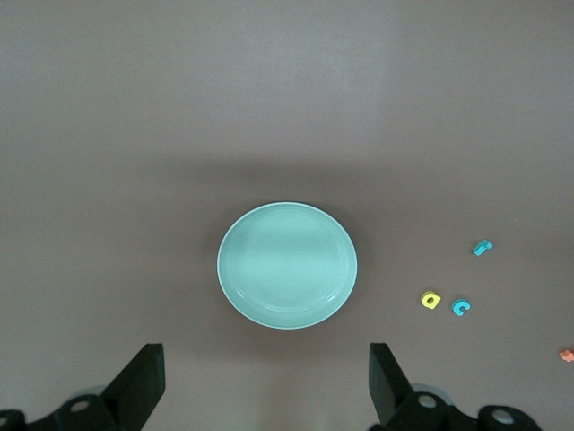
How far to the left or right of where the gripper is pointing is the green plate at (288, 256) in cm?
0.8 right
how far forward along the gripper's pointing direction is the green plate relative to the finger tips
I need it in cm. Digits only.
34.7
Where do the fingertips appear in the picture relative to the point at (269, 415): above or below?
above
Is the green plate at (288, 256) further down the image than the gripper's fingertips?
no
